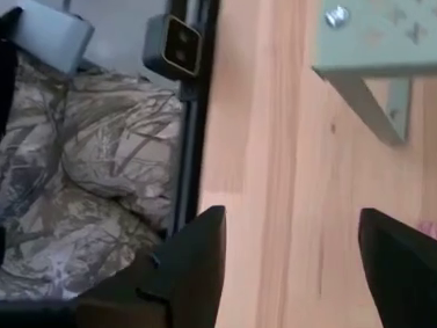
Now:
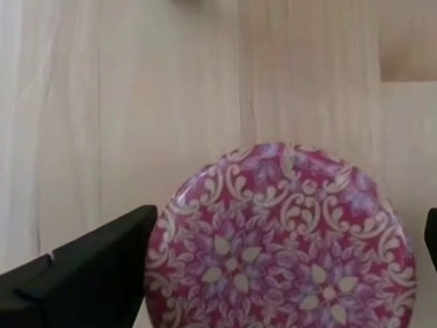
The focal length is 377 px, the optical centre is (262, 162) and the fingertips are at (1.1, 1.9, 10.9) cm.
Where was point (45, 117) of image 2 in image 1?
[328, 195]
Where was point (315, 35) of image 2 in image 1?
out of view
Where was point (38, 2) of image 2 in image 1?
[327, 146]
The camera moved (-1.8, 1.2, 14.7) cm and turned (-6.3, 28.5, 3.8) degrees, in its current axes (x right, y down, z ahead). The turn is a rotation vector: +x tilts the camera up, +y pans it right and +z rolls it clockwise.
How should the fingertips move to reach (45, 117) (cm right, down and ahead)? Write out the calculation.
Match in image 1: (328, 195)
Lens distortion: small
With the camera's turn undone = (328, 195) rotated by (6.3, -28.5, -3.8) degrees = (136, 155)
Parallax in x = 136 − 45 = 91 px
Pixels from centre = 136 − 262 = -126 px
Depth = (focal length × move right − pixels from centre × move ahead) / parallax = (377 × (-1.8) − (-126) × 14.7) / 91 = (-678.6 − (-1852.2)) / 91 = 1173.6 / 91 = 12.9 cm
Right of the camera = (x − centre x) × depth / focal length = (45 − 262) × 12.9 / 377 = -7.4 cm
Down from the camera = (y − centre y) × depth / focal length = (117 − 162) × 12.9 / 377 = -1.5 cm
Offset = (right, down, depth) − fingertips = (-7.4, -1.5, 12.9) − (1.1, 1.9, 10.9) = (-8.5, -3.4, 2.0) cm
Is that point where the fingertips would close? no
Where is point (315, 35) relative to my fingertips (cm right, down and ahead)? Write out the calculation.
Match in image 1: out of view, so can't triangulate
Depth by eye ≈ 12.5 cm
Right of the camera = (x − centre x) × depth / focal length = (315 − 262) × 12.5 / 377 = 1.8 cm
Down from the camera = (y − centre y) × depth / focal length = (35 − 162) × 12.5 / 377 = -4.2 cm
Offset = (right, down, depth) − fingertips = (1.8, -4.2, 12.5) − (1.1, 1.9, 10.9) = (0.7, -6.1, 1.6) cm
Is that point where the fingertips would close? no
